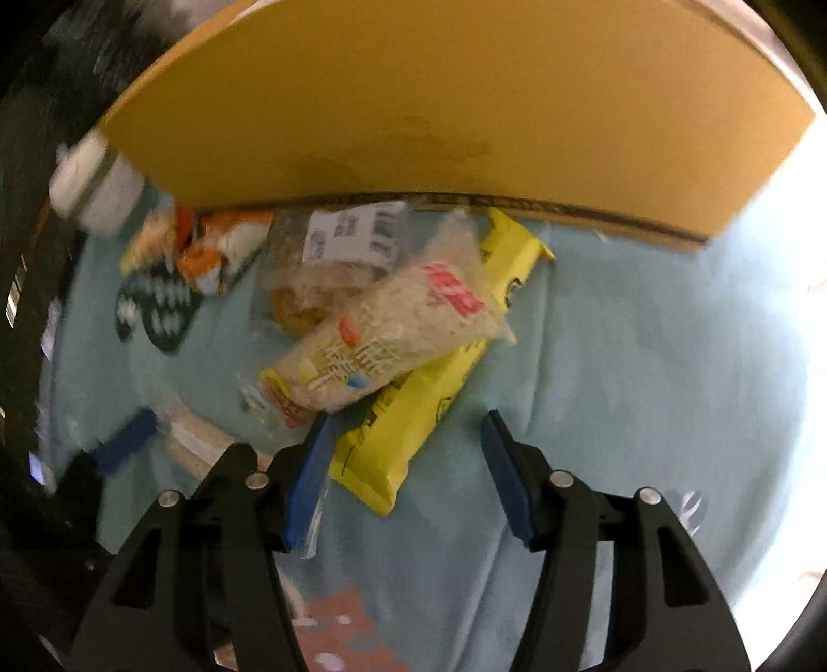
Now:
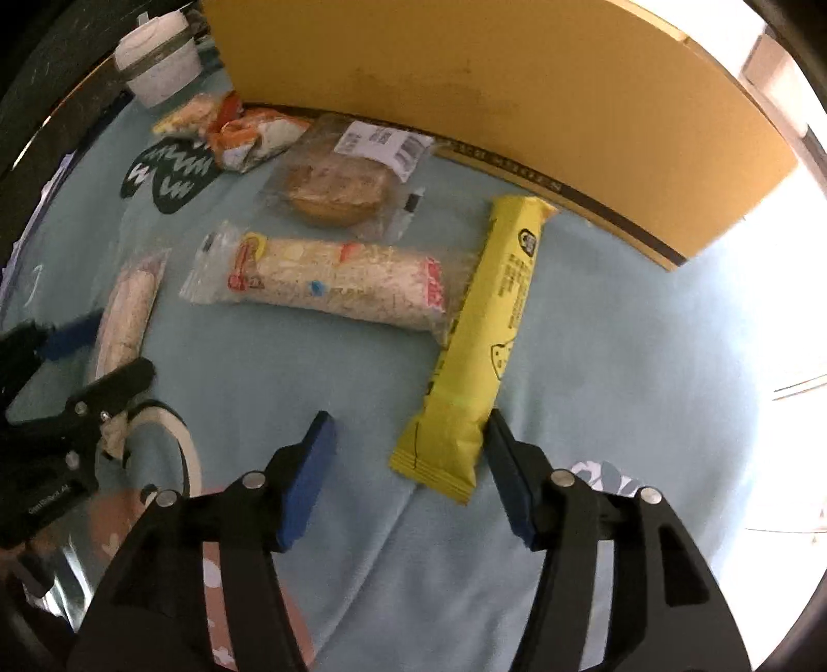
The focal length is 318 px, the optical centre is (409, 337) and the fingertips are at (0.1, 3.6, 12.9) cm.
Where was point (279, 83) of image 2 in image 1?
[219, 188]
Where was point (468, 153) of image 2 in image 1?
[448, 201]
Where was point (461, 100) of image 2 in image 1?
[421, 150]
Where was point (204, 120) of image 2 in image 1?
[164, 243]
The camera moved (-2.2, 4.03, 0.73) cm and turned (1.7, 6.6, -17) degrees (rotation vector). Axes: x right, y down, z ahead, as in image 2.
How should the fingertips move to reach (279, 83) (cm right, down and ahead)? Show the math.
In image 1: (219, 188)
Lens distortion: too large to triangulate
Estimated depth: about 15.1 cm
Right of the camera: about -8.9 cm
Down from the camera: about -17.3 cm
From the fingertips = (right, down, depth) - fingertips = (-8.9, -17.3, 15.1) - (0.1, 3.6, 12.9) = (-9.0, -20.9, 2.2) cm
Between the fingers? no
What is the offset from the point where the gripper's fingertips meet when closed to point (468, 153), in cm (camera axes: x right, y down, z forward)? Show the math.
In image 1: (448, 201)
Lens distortion: too large to triangulate
Estimated depth: about 14.8 cm
Right of the camera: about 3.1 cm
Down from the camera: about -9.9 cm
From the fingertips = (right, down, depth) - fingertips = (3.1, -9.9, 14.8) - (0.1, 3.6, 12.9) = (3.0, -13.5, 1.9) cm
Between the fingers? no
